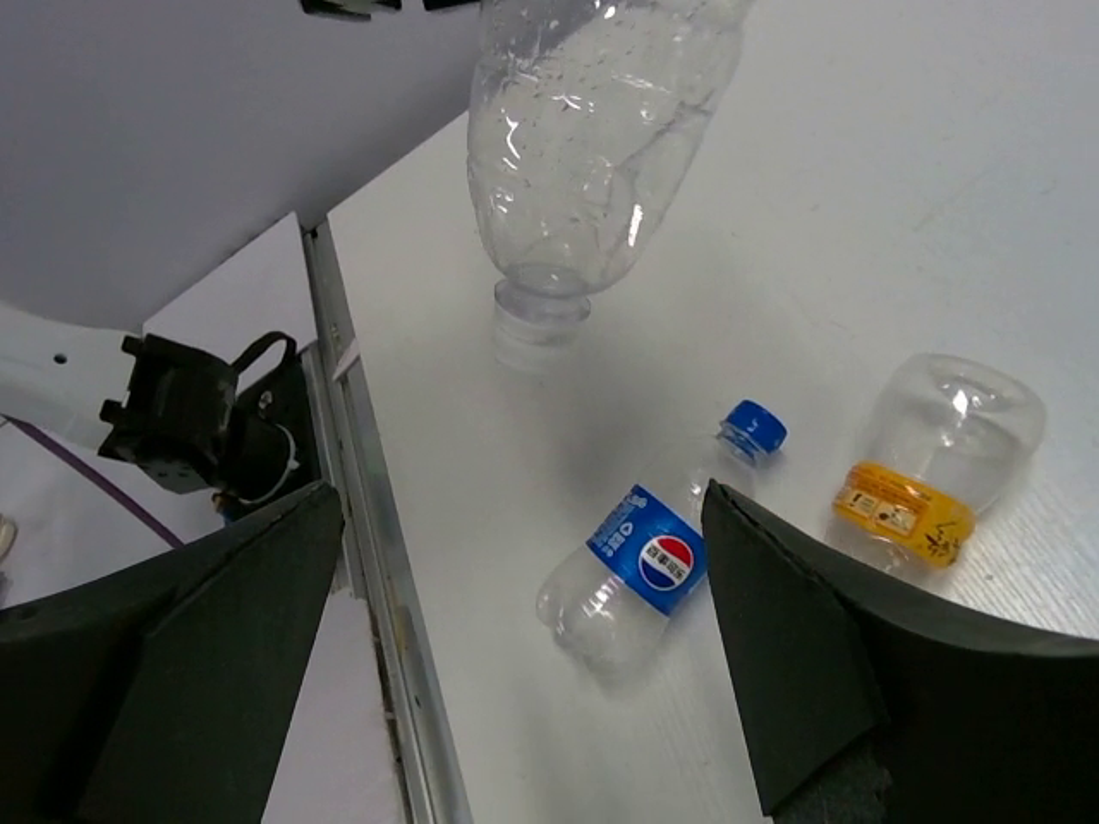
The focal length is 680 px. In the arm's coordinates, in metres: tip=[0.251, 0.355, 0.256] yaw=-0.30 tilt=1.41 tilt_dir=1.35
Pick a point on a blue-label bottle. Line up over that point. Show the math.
Blue-label bottle: pixel (639, 563)
Spot straight below the gripper: (737, 661)
Gap right in the picture ≈ -0.031 m
Gap up in the picture ≈ 0.039 m
Picture right, in the arm's axes = (cos(yaw), sin(yaw)) = (cos(-0.30), sin(-0.30)) = (0.955, -0.296)
Picture up, in the arm's axes = (-sin(yaw), cos(yaw)) = (0.296, 0.955)
Move = gap right × picture right + gap up × picture up = -0.031 × (0.955, -0.296) + 0.039 × (0.296, 0.955) = (-0.018, 0.046) m
Goal = tip + move = (0.251, 0.355) + (-0.018, 0.046) = (0.233, 0.401) m
Length of the move = √((-0.018)² + 0.046²) = 0.049 m
Lined up already (within 0.02 m)? 0.049 ≥ 0.02, so no
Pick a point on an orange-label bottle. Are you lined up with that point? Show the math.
Orange-label bottle: pixel (928, 460)
Spot straight below the gripper: (737, 661)
Gap right in the picture ≈ 0.105 m
Gap up in the picture ≈ 0.078 m
Picture right, in the arm's axes = (cos(yaw), sin(yaw)) = (cos(-0.30), sin(-0.30)) = (0.955, -0.296)
Picture up, in the arm's axes = (-sin(yaw), cos(yaw)) = (0.296, 0.955)
Move = gap right × picture right + gap up × picture up = 0.105 × (0.955, -0.296) + 0.078 × (0.296, 0.955) = (0.123, 0.043) m
Goal = tip + move = (0.251, 0.355) + (0.123, 0.043) = (0.374, 0.398) m
Length of the move = √(0.123² + 0.043²) = 0.130 m
Lined up (within 0.02 m)? 0.130 ≥ 0.02, so no
